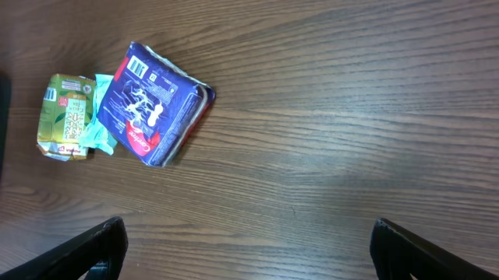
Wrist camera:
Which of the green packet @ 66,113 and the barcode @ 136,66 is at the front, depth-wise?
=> The barcode
